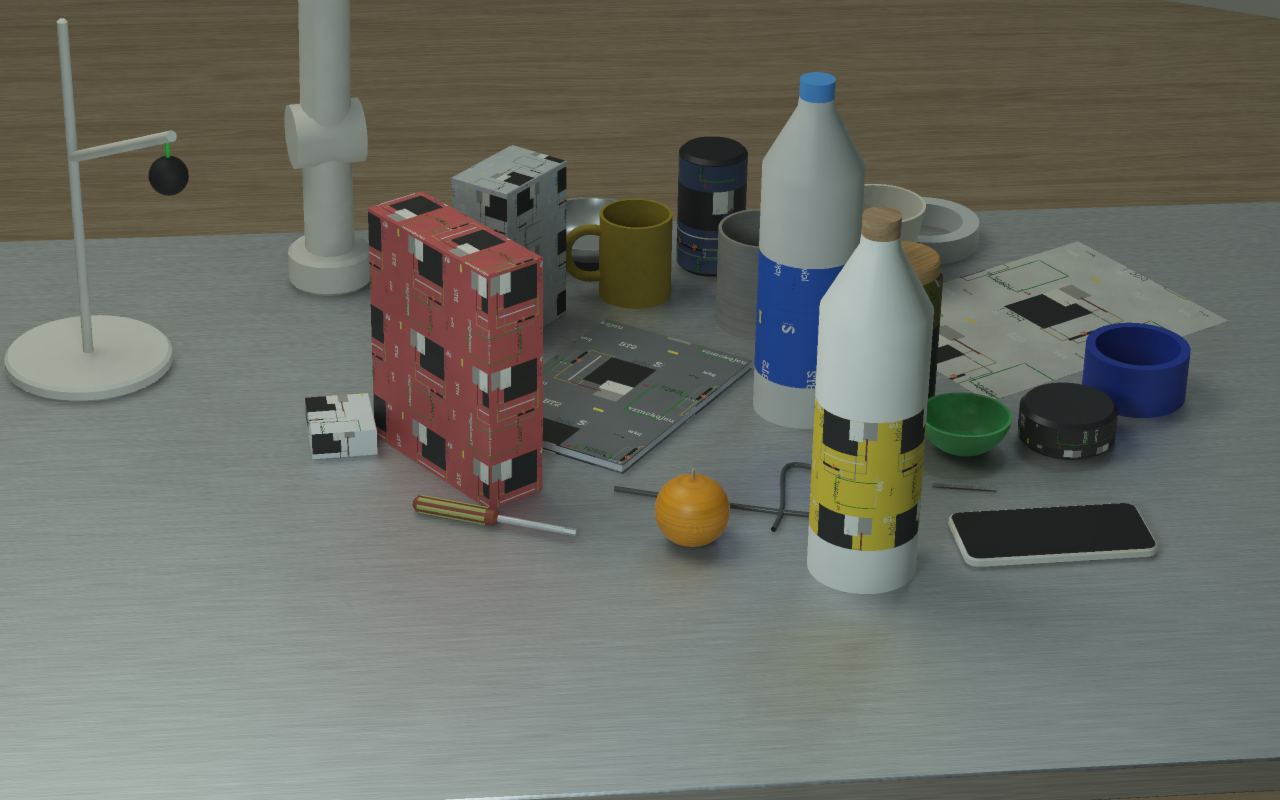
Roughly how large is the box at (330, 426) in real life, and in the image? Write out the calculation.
Actual size ≈ 5.7 cm
Endpoints: (307, 428), (374, 423)
Size in pixels = sqrt((374 - 307)^2 + (428 - 423)^2) = 67 px
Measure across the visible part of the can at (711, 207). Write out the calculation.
Actual size ≈ 13.4 cm
Endpoints: (710, 276), (713, 136)
Size in pixels = sqrt((713 - 710)^2 + (276 - 136)^2) = 140 px
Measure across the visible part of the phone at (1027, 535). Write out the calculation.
Actual size ≈ 16.1 cm
Endpoints: (956, 540), (1148, 529)
Size in pixels = sqrt((1148 - 956)^2 + (540 - 529)^2) = 192 px
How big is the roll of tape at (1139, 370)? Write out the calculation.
Actual size ≈ 9.1 cm
Endpoints: (1084, 364), (1187, 376)
Size in pixels = sqrt((1187 - 1084)^2 + (376 - 364)^2) = 104 px
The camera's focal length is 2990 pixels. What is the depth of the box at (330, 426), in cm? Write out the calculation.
Distance from the camera = focal length * actual size / size in pixels = 2990 * 5.7 / 67 = 254.4 cm
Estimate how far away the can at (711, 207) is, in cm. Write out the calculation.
Distance from the camera = focal length * actual size / size in pixels = 2990 * 13.4 / 140 = 286.2 cm
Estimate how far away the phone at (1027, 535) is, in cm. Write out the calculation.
Distance from the camera = focal length * actual size / size in pixels = 2990 * 16.1 / 192 = 250.7 cm
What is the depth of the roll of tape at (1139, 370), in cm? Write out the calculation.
Distance from the camera = focal length * actual size / size in pixels = 2990 * 9.1 / 104 = 261.6 cm
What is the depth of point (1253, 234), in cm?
298.7
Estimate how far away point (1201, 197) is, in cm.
502.2
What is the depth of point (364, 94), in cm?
536.1
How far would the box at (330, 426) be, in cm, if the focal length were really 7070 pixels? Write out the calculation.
Distance from the camera = focal length * actual size / size in pixels = 7070 * 5.7 / 67 = 601.5 cm
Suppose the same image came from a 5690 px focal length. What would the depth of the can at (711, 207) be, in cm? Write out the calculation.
Distance from the camera = focal length * actual size / size in pixels = 5690 * 13.4 / 140 = 544.6 cm
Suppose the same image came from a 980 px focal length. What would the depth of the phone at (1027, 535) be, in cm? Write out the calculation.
Distance from the camera = focal length * actual size / size in pixels = 980 * 16.1 / 192 = 82.2 cm
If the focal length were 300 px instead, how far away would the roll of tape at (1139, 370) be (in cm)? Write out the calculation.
Distance from the camera = focal length * actual size / size in pixels = 300 * 9.1 / 104 = 26.2 cm
